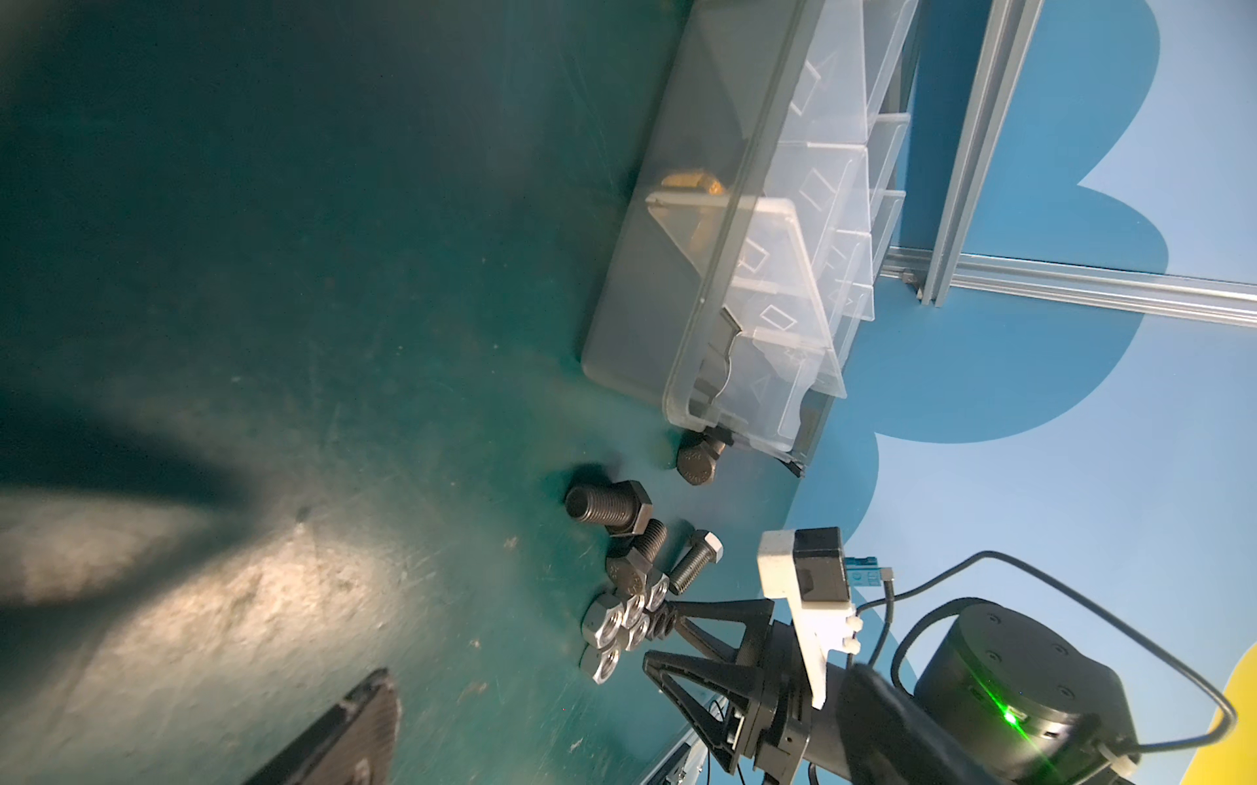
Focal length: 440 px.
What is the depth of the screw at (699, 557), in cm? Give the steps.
Actual span ~ 4.9 cm
Endpoints: (677, 594), (713, 534)
Span in pixels = sqrt((713 - 677)**2 + (594 - 534)**2) = 70 px
Distance from the camera = focal length * actual span / span in pixels = 440 * 4.9 / 70 = 30.8 cm
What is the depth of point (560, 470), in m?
0.180
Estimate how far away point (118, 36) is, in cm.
6.3
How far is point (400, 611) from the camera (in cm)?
13.6
